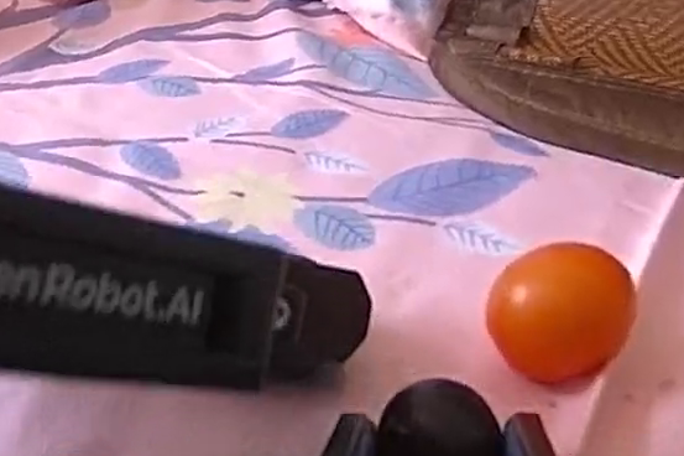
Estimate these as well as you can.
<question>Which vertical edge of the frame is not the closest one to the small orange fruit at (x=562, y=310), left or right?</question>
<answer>left</answer>
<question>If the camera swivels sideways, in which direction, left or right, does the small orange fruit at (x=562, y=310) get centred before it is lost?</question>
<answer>right</answer>
